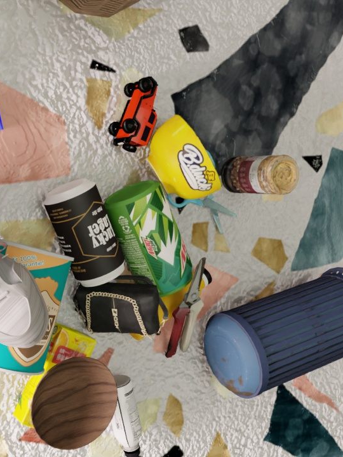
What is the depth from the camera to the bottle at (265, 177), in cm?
85.0
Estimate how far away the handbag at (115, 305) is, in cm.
77.6
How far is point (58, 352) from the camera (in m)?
0.749
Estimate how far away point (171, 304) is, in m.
0.817
